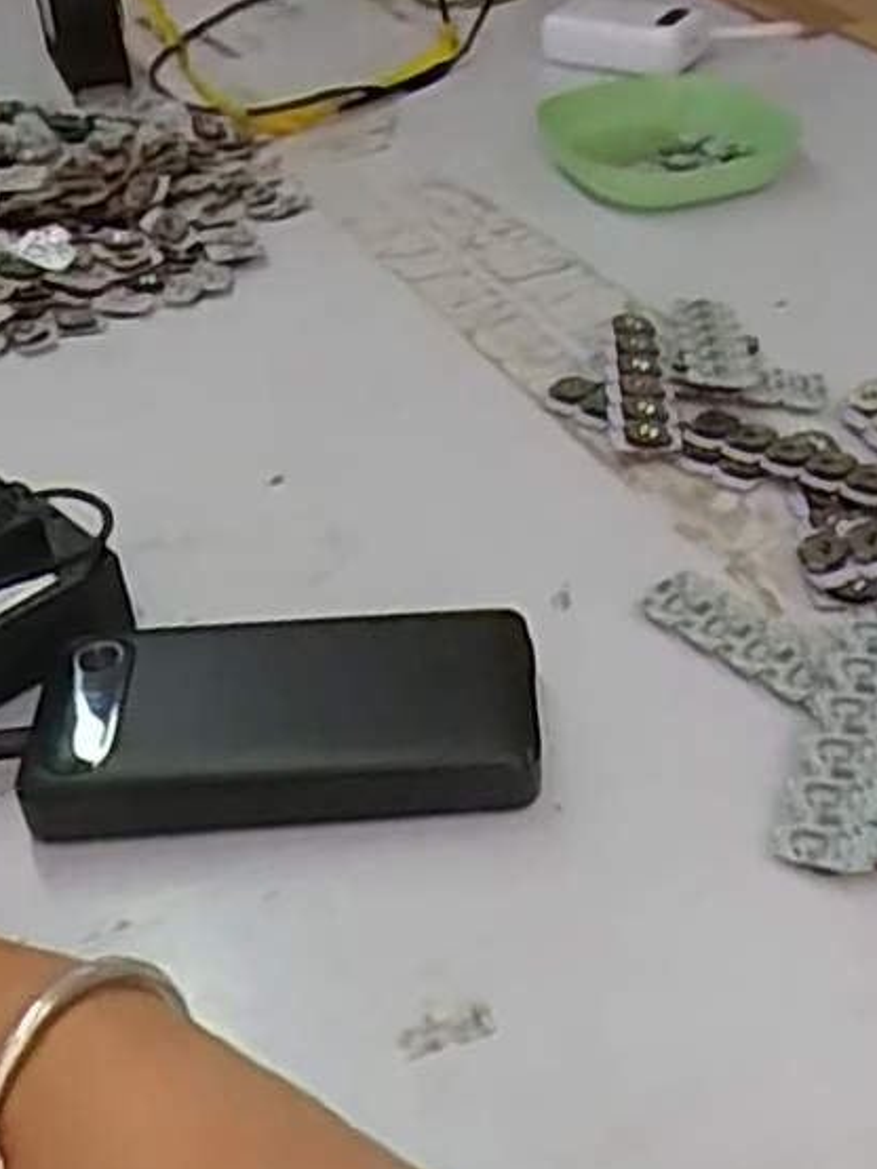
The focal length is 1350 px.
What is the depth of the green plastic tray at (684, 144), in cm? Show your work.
Opposite edges: (543, 142), (800, 133)
Actual size ≈ 15.8 cm
Size in pixels = sqrt((800 - 543)^2 + (142 - 133)^2) = 257 px
Depth = focal length * actual size / size in pixels = 1350 * 15.8 / 257 = 83.0 cm
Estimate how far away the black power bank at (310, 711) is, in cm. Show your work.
Opposite edges: (25, 744), (539, 708)
Actual size ≈ 16.5 cm
Size in pixels = sqrt((539 - 25)^2 + (744 - 708)^2) = 515 px
Depth = focal length * actual size / size in pixels = 1350 * 16.5 / 515 = 43.3 cm
